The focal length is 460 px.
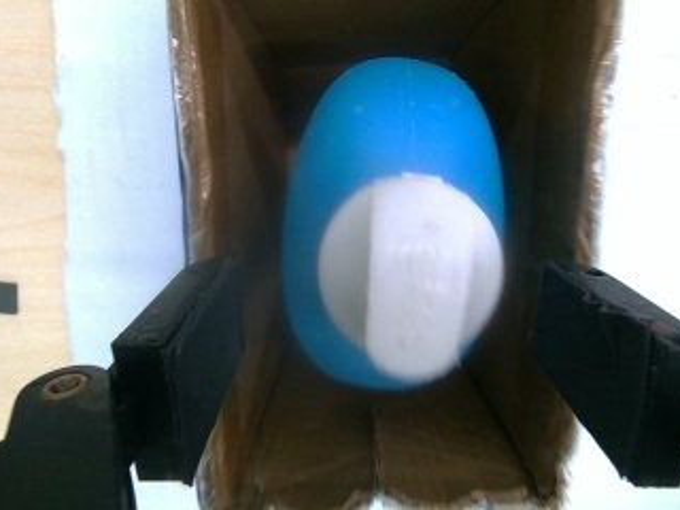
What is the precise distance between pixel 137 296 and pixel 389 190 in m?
0.25

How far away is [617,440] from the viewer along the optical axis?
71 mm

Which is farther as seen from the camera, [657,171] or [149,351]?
[657,171]

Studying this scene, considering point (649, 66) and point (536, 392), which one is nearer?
point (536, 392)

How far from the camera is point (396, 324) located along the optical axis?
0.250 ft

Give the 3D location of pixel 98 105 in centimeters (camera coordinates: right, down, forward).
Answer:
(-14.3, -8.9, 27.2)

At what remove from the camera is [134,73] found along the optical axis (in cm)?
26.9

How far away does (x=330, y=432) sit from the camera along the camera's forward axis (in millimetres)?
143

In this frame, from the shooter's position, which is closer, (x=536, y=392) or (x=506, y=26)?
(x=536, y=392)

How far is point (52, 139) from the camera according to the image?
0.29m

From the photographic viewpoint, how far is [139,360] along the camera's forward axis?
0.212 ft

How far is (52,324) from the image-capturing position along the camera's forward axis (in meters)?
0.31

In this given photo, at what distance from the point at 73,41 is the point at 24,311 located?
0.17 metres

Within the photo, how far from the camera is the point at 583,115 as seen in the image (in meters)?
0.11

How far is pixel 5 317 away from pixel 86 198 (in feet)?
0.35

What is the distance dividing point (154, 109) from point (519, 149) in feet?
0.71

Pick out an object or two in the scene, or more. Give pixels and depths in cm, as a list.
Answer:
- white cap (392,228): 7.8 cm

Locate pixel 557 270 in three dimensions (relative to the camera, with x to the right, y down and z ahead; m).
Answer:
(0.041, 0.003, 0.086)
